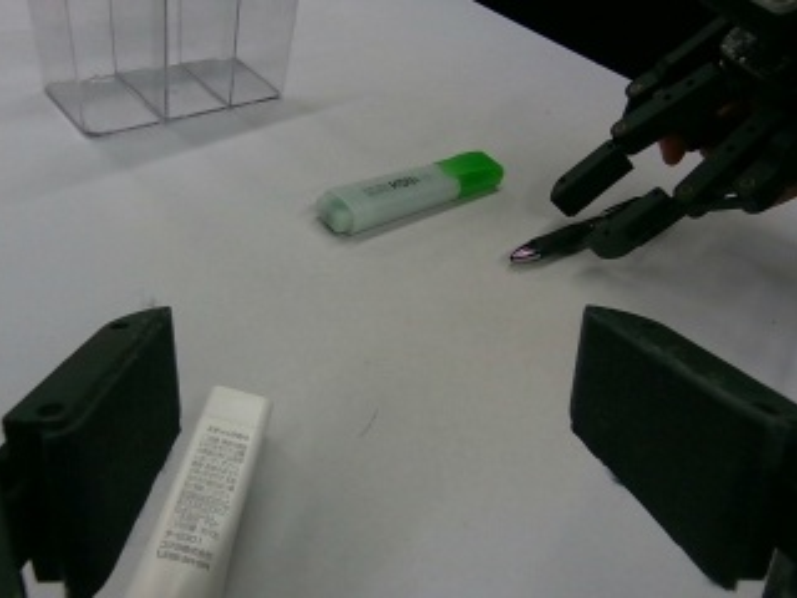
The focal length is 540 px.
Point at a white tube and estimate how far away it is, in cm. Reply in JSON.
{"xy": [180, 571], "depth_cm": 12.6}
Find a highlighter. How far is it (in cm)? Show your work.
Location: (387, 198)
Opposite edges: (404, 170), (416, 213)
Size in the image = √((416 - 404)² + (213 - 170)²) = 45 px
Real size ≈ 2.4 cm
Distance = focal length · real size / size in the image = 540 · 2.4 / 45 = 28.8 cm
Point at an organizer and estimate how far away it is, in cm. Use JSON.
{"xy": [148, 61], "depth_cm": 26.2}
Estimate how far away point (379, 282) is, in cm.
24.1
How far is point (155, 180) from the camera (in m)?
0.26
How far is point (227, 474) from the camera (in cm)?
14.6
